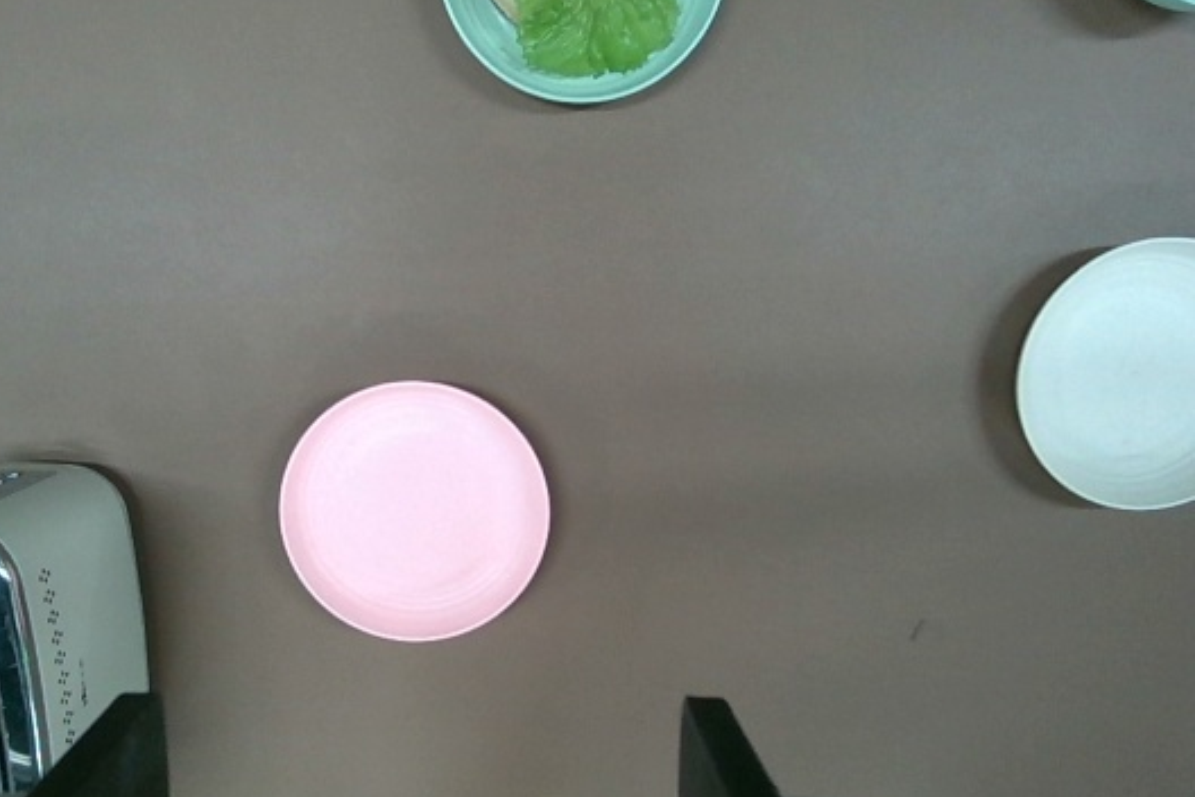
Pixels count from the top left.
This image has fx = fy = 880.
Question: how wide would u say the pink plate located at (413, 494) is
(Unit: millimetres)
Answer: 198 millimetres.

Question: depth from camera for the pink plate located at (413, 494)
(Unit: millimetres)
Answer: 665 millimetres.

